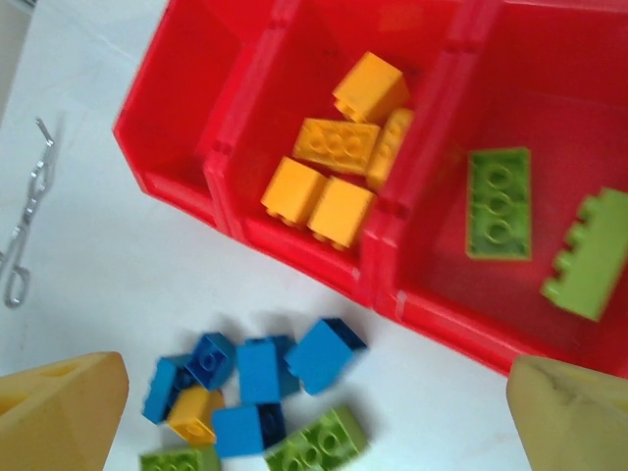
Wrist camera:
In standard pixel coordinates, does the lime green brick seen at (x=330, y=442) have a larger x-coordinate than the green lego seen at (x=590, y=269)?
no
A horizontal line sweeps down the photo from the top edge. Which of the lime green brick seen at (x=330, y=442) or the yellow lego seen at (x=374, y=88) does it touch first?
the yellow lego
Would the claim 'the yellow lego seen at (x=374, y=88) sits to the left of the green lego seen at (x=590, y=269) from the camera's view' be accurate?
yes
